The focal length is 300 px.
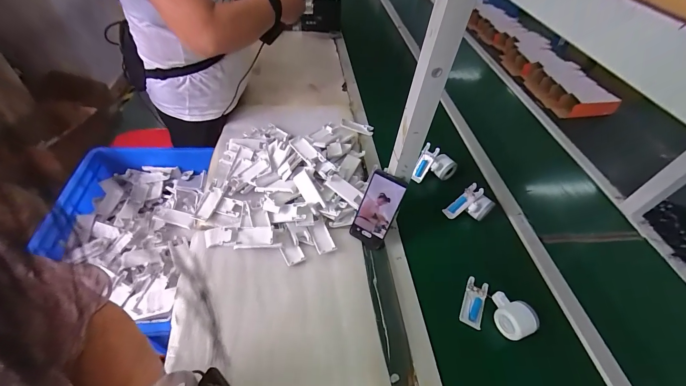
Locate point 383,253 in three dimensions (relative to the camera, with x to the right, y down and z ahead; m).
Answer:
(0.088, 0.133, 0.661)

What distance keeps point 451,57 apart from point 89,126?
1.727m

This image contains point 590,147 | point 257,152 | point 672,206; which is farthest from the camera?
point 590,147

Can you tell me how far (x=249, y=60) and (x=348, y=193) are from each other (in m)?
0.404

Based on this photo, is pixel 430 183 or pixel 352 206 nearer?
pixel 352 206

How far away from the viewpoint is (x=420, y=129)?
53.8 cm

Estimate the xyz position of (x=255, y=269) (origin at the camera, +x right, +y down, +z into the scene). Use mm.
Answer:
(-181, 157, 621)

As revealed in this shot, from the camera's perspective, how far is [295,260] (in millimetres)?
623

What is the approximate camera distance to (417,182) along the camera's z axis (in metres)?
0.826

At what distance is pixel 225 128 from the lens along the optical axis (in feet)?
2.753

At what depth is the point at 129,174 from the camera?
86.2 cm

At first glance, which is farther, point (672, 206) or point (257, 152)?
point (672, 206)

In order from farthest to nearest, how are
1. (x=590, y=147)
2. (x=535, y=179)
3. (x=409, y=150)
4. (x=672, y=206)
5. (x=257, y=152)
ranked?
(x=535, y=179) > (x=590, y=147) > (x=672, y=206) > (x=257, y=152) > (x=409, y=150)

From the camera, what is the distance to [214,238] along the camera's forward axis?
24.58 inches

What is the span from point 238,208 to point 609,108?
4.756ft

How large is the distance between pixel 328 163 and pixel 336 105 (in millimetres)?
408

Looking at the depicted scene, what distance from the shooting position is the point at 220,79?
0.790 meters

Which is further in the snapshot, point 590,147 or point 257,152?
point 590,147

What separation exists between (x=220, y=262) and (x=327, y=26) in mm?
1247

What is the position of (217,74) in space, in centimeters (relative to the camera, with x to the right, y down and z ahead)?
(-32.6, -30.9, 78.4)

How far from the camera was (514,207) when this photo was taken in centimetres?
89.1

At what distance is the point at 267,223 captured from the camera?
0.635 meters

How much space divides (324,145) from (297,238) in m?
0.278
